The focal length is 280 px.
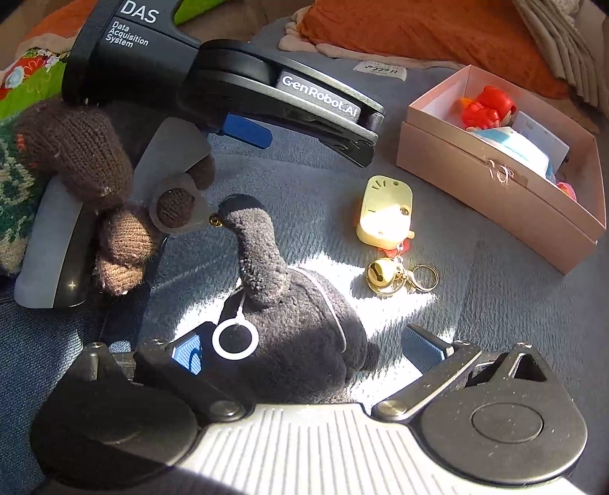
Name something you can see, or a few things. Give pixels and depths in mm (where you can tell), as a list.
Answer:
- gold bell [381, 272]: 186 mm
- white ring tag [235, 339]
- yellow keychain toy [385, 213]: 197 mm
- pink box [495, 190]: 190 mm
- brown knitted glove [76, 152]: 69 mm
- dark grey plush toy [301, 335]

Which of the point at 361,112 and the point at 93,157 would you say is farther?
the point at 361,112

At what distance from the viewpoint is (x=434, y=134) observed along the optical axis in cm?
19.9

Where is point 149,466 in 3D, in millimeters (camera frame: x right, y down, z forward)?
(-28, 37, 34)

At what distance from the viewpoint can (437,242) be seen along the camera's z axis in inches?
8.03

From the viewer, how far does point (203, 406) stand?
5.7 cm

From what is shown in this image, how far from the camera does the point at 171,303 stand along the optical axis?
0.189m

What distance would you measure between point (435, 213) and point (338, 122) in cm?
15.3

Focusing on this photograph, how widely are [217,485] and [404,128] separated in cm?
25.4

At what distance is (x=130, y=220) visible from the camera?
10.2 cm

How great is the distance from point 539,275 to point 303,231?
0.663 ft

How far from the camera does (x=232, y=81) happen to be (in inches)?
3.23

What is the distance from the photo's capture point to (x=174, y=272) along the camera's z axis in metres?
0.202

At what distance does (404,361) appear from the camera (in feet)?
0.528

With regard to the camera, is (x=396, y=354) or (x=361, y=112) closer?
(x=361, y=112)

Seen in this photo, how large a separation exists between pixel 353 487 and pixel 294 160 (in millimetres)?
261

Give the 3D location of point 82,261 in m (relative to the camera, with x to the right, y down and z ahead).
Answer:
(-0.099, 0.001, 0.095)

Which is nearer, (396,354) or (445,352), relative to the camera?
(445,352)
